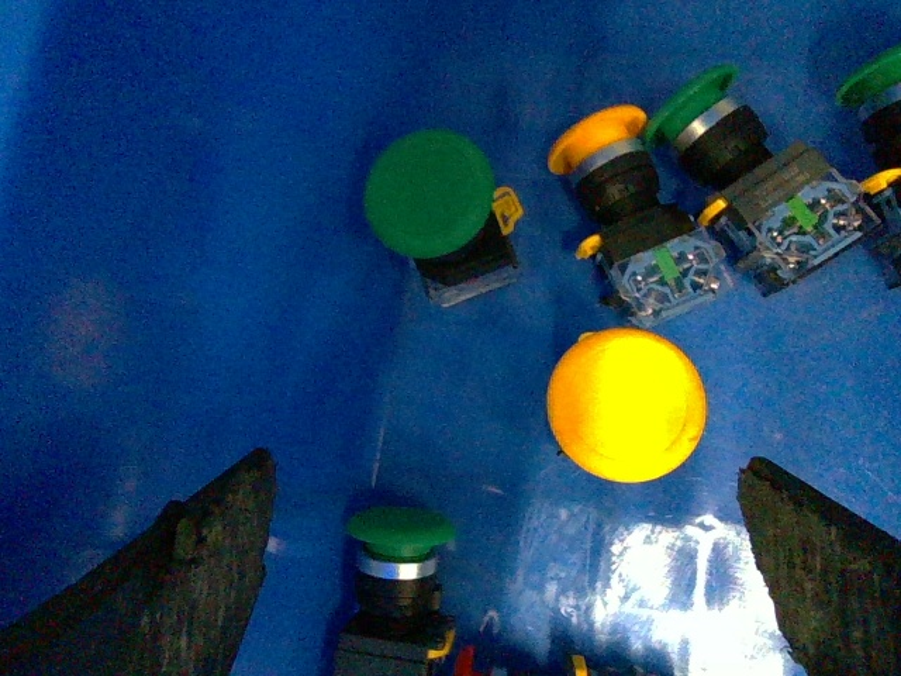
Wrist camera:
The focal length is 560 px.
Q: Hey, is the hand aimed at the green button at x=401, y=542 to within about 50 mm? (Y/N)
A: N.
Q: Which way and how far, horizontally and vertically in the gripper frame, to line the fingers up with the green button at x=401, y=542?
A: Move the gripper 1.0 in to the left and 3.0 in down.
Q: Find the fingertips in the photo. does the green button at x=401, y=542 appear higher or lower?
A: The green button at x=401, y=542 is lower in the photo.
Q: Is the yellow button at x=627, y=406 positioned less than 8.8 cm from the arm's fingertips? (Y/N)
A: Y.
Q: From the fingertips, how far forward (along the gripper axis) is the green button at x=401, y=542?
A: The green button at x=401, y=542: 1.9 in.
